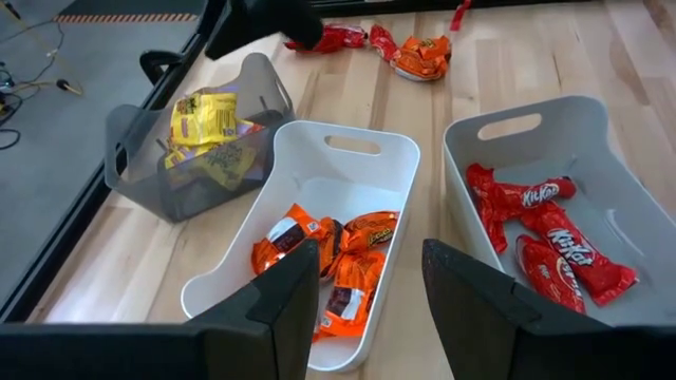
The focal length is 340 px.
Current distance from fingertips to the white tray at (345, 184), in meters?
0.262 meters
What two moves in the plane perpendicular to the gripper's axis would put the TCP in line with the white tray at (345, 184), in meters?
0.006 meters to the left, 0.062 meters down
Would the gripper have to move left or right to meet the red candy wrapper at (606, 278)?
right
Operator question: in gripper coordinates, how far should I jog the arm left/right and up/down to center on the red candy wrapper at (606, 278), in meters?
0.194 meters to the right, 0.095 meters down
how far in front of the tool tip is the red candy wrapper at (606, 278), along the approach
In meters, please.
0.127 meters
